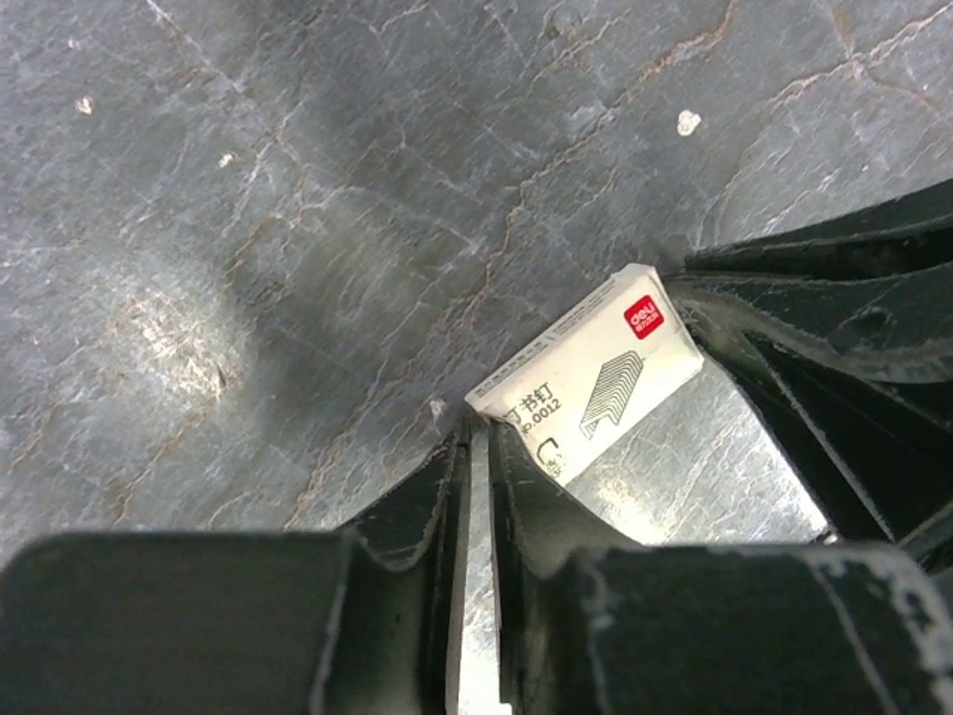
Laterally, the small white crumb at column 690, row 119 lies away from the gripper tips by 2.2 in right.
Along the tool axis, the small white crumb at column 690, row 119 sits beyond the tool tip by 2.5 in.
